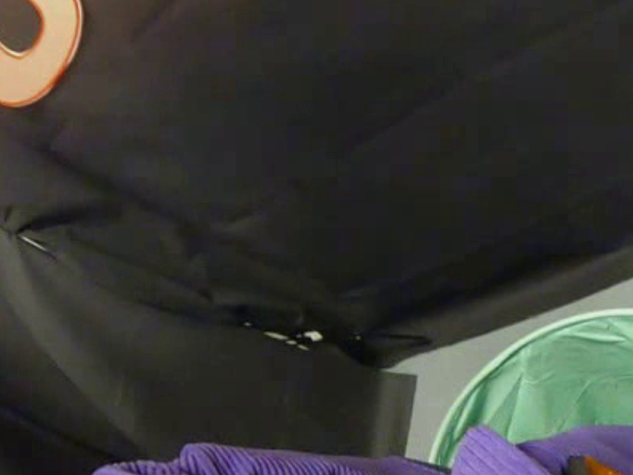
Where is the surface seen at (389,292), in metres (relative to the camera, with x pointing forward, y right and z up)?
(1.087, 0.155, -0.132)

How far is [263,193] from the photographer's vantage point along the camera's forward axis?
87.8cm

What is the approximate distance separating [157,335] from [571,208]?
909mm

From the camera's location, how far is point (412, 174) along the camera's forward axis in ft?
2.746

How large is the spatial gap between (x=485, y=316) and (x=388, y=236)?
43.5cm

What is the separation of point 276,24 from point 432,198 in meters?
0.431

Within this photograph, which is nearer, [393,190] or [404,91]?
[404,91]

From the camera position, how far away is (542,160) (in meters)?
0.788

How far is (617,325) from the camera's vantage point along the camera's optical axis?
49.4 cm

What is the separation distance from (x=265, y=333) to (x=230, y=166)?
52.5cm

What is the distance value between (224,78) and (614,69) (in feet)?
1.906

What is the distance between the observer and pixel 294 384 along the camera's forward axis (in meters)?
1.193

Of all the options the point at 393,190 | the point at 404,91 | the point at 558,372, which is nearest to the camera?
the point at 558,372

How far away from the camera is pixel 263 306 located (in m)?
1.113

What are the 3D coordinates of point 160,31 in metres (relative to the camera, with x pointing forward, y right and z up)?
(0.651, -0.250, 0.310)

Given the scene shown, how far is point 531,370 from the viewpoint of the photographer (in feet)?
1.971

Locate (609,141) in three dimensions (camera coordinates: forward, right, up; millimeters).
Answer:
(738, 473, 191)

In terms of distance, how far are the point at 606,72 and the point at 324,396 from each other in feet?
3.339

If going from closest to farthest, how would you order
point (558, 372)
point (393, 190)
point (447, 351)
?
point (558, 372) → point (393, 190) → point (447, 351)

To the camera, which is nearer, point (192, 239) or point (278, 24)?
point (278, 24)

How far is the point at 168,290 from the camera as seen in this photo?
1.071 meters

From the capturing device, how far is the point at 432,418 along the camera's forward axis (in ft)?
4.117

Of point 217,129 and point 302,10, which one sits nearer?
point 302,10
